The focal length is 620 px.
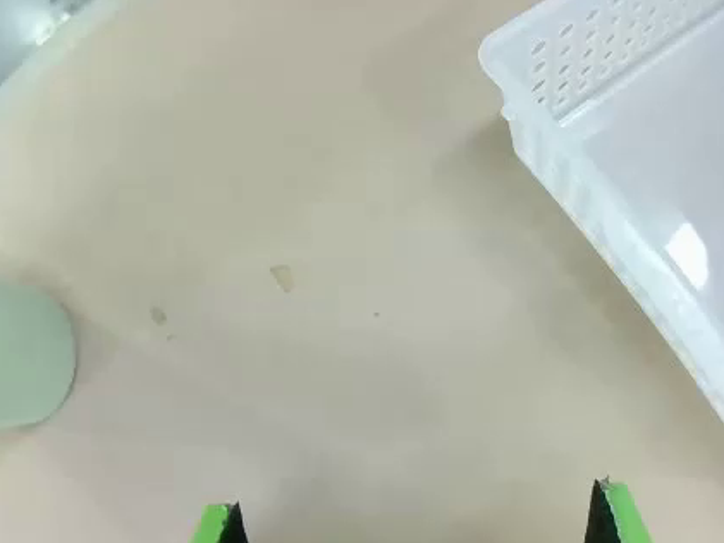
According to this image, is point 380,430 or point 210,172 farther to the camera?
point 210,172

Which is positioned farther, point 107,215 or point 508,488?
point 107,215

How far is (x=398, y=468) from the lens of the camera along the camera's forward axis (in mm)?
237

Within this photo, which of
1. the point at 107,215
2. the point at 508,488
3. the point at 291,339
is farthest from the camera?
the point at 107,215

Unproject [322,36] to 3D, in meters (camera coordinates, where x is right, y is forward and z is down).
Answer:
(-0.019, 0.285, -0.113)

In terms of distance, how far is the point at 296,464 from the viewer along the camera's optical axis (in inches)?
9.65

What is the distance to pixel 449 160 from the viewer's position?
260 mm

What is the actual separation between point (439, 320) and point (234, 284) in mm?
89

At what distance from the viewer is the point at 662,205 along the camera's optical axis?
23.8 centimetres

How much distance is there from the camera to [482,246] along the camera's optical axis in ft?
0.819

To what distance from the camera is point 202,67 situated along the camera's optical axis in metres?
0.295

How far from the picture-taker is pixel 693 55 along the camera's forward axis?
9.79 inches

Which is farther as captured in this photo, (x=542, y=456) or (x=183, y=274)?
(x=183, y=274)

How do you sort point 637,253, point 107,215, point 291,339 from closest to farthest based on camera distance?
1. point 637,253
2. point 291,339
3. point 107,215

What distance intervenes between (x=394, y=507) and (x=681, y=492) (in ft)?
0.383

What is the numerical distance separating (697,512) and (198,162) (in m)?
0.267

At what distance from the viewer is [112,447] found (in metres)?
0.262

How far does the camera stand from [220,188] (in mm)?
278

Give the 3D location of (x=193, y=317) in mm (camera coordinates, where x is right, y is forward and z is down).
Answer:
(-74, 267, 19)

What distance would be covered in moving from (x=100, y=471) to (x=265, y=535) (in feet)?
0.281

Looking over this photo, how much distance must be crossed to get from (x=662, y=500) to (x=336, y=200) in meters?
0.184

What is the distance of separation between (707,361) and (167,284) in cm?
22.0

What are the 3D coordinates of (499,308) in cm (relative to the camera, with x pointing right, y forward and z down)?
(5.5, 24.3, 1.4)
